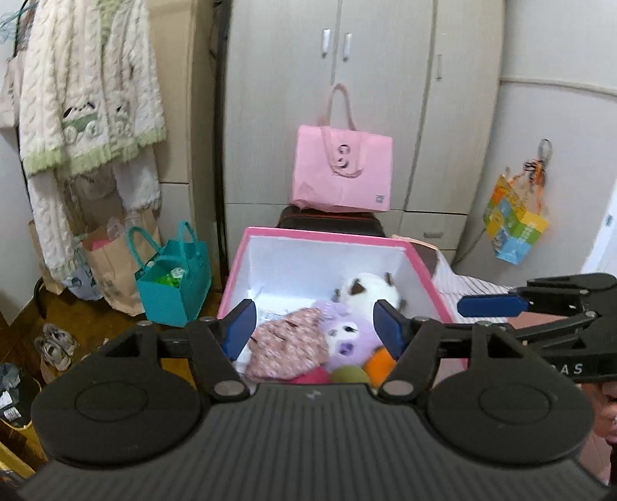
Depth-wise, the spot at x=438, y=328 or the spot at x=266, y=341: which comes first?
The spot at x=438, y=328.
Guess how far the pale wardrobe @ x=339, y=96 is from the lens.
Roughly 876 mm.
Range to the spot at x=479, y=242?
Roughly 1131 mm.
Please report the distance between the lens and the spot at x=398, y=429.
Roughly 47 mm.
